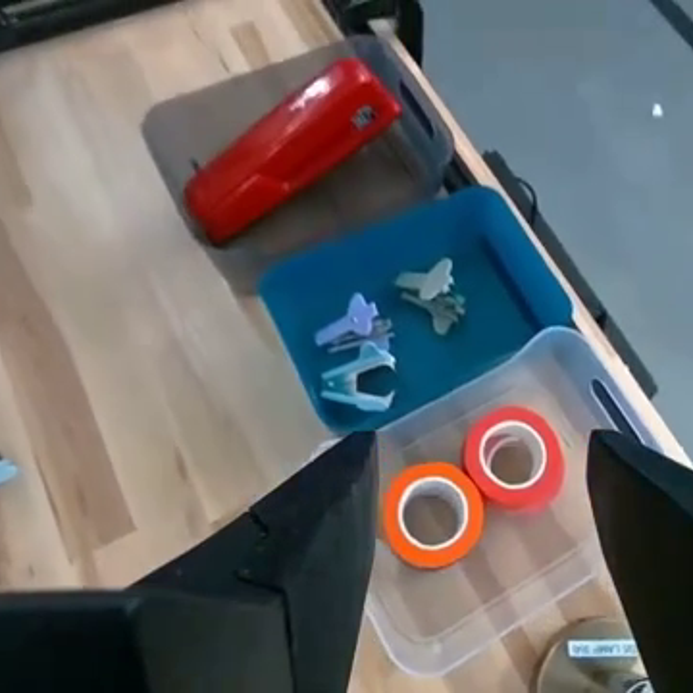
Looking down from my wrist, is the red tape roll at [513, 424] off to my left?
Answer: Nope
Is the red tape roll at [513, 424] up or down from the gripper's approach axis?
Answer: Down
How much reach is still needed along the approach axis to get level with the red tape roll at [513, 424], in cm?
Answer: 26.3 cm
